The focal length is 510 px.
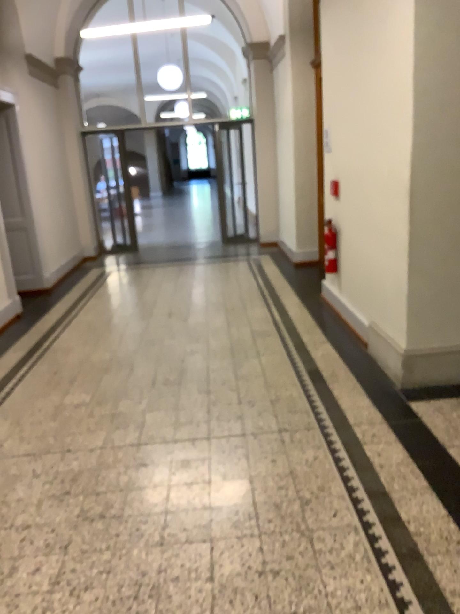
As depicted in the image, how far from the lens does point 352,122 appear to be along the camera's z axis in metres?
4.04

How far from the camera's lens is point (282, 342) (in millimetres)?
4371

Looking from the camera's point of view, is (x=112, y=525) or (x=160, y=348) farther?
(x=160, y=348)

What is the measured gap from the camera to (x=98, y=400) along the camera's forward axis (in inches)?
138

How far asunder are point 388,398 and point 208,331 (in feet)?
6.62

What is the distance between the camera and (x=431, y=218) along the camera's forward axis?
3123 mm

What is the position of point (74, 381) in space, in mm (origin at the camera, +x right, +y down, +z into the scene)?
(-1161, 608, 3865)

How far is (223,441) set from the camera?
2.88m

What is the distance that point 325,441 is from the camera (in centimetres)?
280

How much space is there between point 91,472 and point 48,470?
25 cm

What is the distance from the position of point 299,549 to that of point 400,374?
164cm

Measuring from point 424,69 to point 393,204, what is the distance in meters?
0.79

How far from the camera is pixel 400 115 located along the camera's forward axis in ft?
9.93

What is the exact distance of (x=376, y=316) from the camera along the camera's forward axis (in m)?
3.79

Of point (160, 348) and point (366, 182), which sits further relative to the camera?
point (160, 348)

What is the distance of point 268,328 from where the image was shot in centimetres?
477

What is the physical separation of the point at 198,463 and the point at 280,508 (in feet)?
1.82

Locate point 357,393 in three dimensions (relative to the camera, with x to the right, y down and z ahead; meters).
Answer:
(0.83, 0.60, 3.33)

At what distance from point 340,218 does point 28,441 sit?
313cm

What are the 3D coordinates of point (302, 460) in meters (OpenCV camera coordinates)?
(0.37, 0.82, 2.64)

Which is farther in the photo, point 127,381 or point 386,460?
point 127,381

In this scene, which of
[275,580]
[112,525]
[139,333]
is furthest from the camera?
[139,333]

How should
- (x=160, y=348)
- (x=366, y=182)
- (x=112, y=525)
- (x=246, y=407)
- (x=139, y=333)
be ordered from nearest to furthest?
(x=112, y=525) → (x=246, y=407) → (x=366, y=182) → (x=160, y=348) → (x=139, y=333)
